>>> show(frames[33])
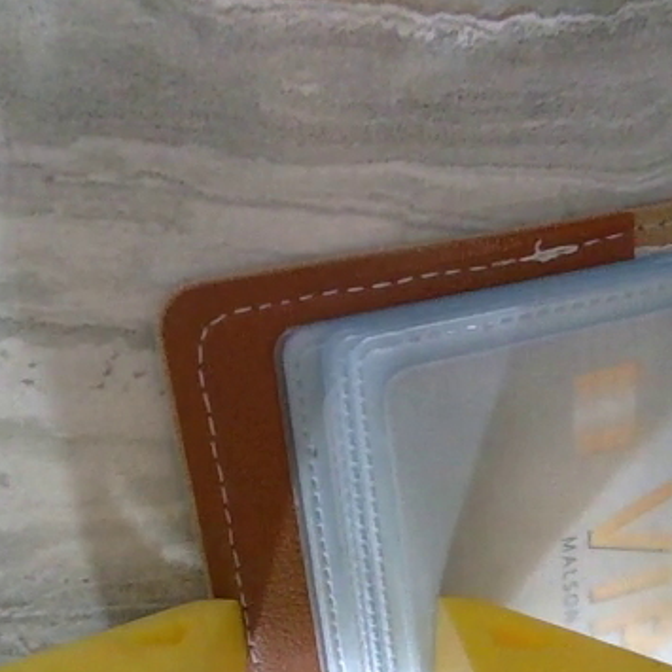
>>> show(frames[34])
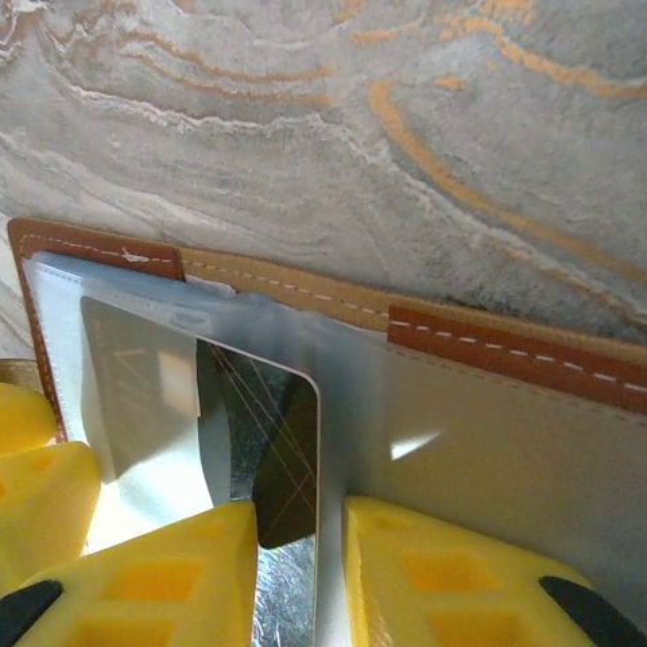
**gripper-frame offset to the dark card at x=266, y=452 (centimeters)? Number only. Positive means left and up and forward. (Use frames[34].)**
[0.6, 1.4, 0.2]

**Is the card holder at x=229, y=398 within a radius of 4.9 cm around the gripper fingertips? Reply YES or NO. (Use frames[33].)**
YES

